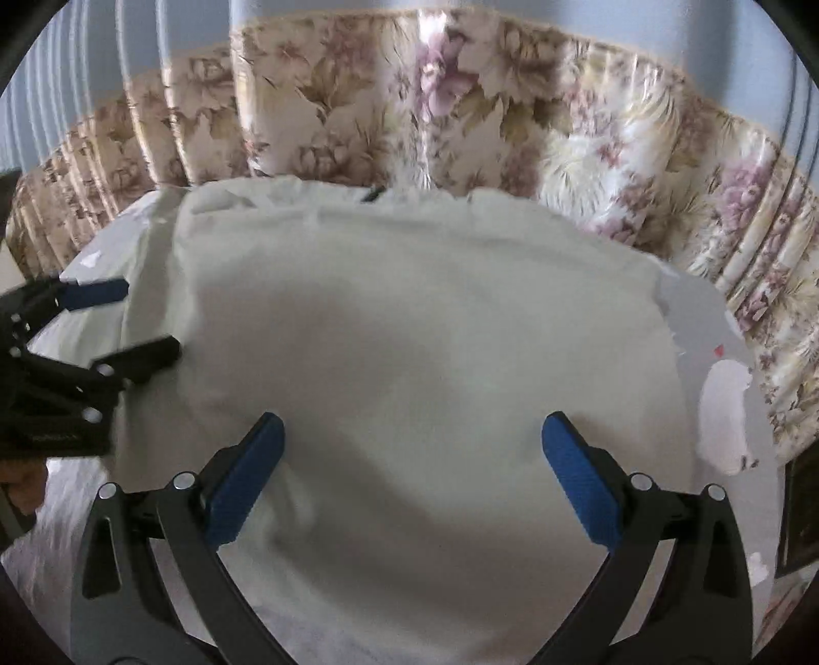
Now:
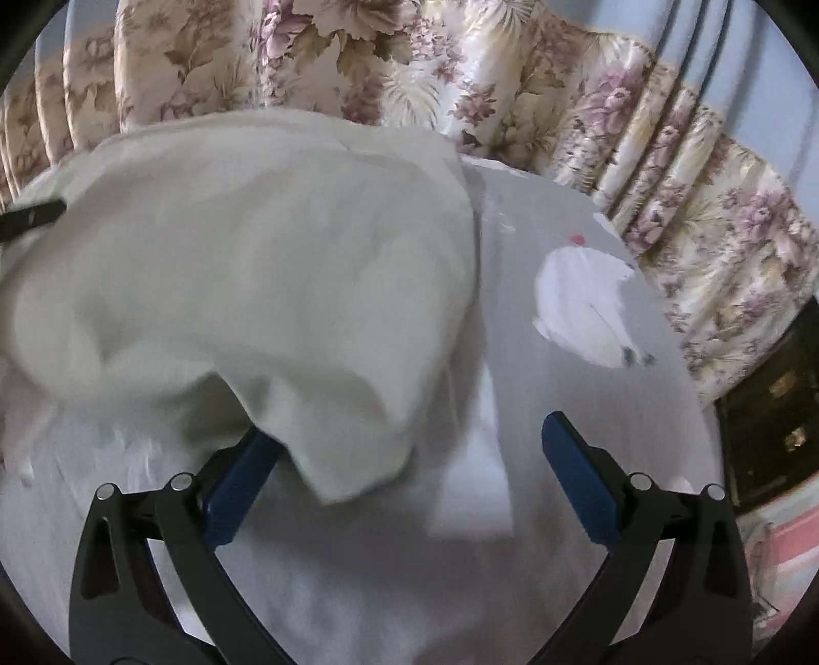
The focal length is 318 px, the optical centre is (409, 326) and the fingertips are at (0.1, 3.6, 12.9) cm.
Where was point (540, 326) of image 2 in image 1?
[697, 448]
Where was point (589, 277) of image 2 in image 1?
[725, 392]
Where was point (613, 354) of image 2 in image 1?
[734, 461]
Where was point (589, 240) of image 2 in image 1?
[726, 349]
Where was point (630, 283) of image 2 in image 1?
[750, 389]
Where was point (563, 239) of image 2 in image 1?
[712, 353]
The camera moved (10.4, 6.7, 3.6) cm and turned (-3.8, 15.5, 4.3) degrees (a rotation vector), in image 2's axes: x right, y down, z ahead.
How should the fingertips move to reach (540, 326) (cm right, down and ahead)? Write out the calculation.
Match in image 1: (697, 448)
Lens distortion: too large to triangulate
Depth by eye: about 17.4 cm
Right of the camera: about 7.7 cm
Down from the camera: about 0.0 cm
From the fingertips = (right, down, depth) - fingertips = (7.7, 0.0, 17.4) - (0.1, 3.6, 12.9) = (7.6, -3.6, 4.5) cm
Between the fingers? no
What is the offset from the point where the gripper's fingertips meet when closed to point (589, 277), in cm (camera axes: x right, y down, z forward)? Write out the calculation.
Match in image 1: (725, 392)
Lens distortion: too large to triangulate
Depth by eye: about 21.9 cm
Right of the camera: about 14.2 cm
Down from the camera: about -3.9 cm
From the fingertips = (right, down, depth) - fingertips = (14.2, -3.9, 21.9) - (0.1, 3.6, 12.9) = (14.1, -7.5, 9.0) cm
Between the fingers? no
